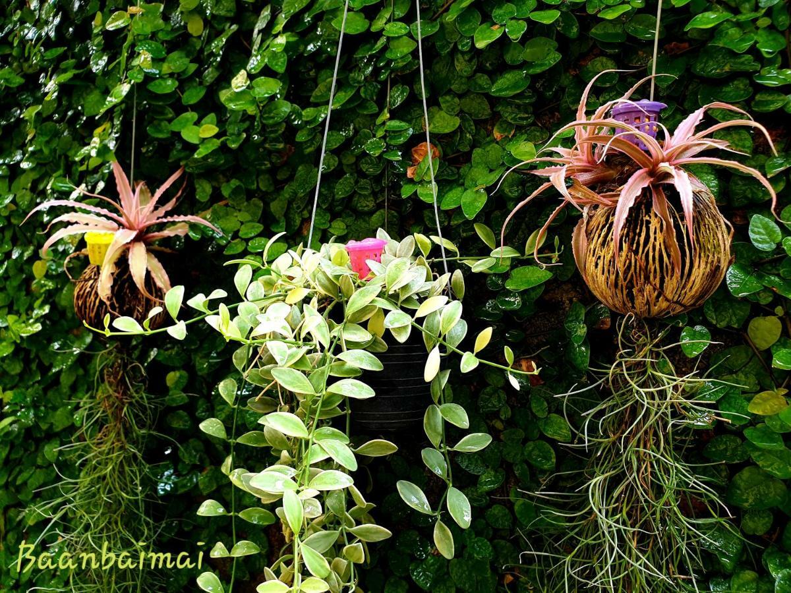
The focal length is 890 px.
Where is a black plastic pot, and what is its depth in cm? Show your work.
Location: (395, 390)
Opposite edges: (376, 431), (420, 335)
Size in pixels = √((420 − 376)² + (431 − 335)²) = 106 px
Actual size ≈ 10.5 cm
Depth = focal length × actual size ÷ size in pixels = 890 × 10.5 ÷ 106 = 88.2 cm
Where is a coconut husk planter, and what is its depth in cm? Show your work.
Location: (122, 249)
Opposite edges: (101, 328), (136, 182)
Size in pixels = √((136 − 101)² + (328 − 182)²) = 150 px
Actual size ≈ 18.3 cm
Depth = focal length × actual size ÷ size in pixels = 890 × 18.3 ÷ 150 = 108.6 cm
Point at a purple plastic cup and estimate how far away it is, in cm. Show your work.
Location: (638, 118)
Opposite edges: (616, 128), (666, 106)
Size in pixels = √((666 − 616)² + (128 − 106)²) = 55 px
Actual size ≈ 5.0 cm
Depth = focal length × actual size ÷ size in pixels = 890 × 5.0 ÷ 55 = 80.9 cm
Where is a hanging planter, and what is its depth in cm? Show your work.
Location: (643, 205)
Opposite edges: (602, 72), (672, 312)
Size in pixels = √((672 − 602)² + (312 − 72)²) = 250 px
Actual size ≈ 21.9 cm
Depth = focal length × actual size ÷ size in pixels = 890 × 21.9 ÷ 250 = 78.0 cm
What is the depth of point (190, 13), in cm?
119.7
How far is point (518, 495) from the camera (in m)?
0.988
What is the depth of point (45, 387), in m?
1.356
